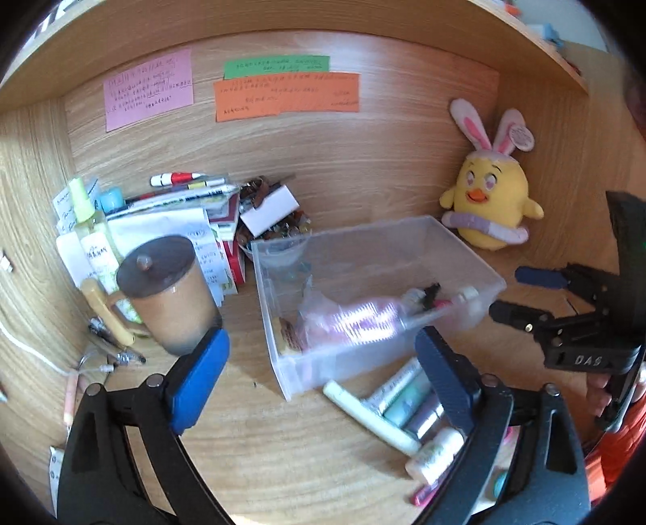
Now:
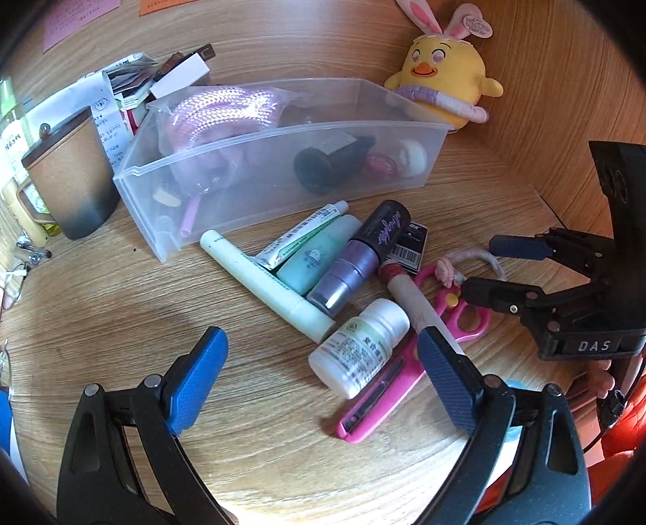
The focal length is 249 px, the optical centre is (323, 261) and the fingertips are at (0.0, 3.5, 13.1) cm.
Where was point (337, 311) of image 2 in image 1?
[423, 438]
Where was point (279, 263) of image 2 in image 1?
[385, 409]
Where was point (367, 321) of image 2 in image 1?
[441, 443]
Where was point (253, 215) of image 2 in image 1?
[358, 367]
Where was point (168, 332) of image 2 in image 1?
[304, 454]
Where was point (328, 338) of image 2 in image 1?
[418, 454]
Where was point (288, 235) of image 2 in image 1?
[389, 387]
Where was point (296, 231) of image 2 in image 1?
[394, 384]
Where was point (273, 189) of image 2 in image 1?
[373, 351]
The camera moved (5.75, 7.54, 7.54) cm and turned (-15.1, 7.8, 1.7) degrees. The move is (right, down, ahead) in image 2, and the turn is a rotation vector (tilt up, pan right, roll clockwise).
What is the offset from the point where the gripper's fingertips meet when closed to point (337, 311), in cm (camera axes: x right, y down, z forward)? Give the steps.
Match in image 1: (423, 438)
Lens distortion: too large to triangulate
Estimated depth ≈ 13.4 cm
Right of the camera = (x - centre x) × depth / focal length = (337 - 323) × 13.4 / 249 = 0.8 cm
Down from the camera = (y - centre y) × depth / focal length = (311 - 261) × 13.4 / 249 = 2.7 cm
Offset = (right, down, depth) - fingertips = (0.8, 2.7, 13.4) - (0.0, 3.5, 13.1) = (0.8, -0.8, 0.3) cm
Between the fingers? maybe
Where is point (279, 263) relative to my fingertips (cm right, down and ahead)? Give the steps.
Match in image 1: (385, 409)
Lens distortion: too large to triangulate
Estimated depth ≈ 15.1 cm
Right of the camera = (x - centre x) × depth / focal length = (279 - 323) × 15.1 / 249 = -2.7 cm
Down from the camera = (y - centre y) × depth / focal length = (263 - 261) × 15.1 / 249 = 0.1 cm
Offset = (right, down, depth) - fingertips = (-2.7, 0.1, 15.1) - (0.0, 3.5, 13.1) = (-2.7, -3.4, 2.0) cm
Between the fingers? no
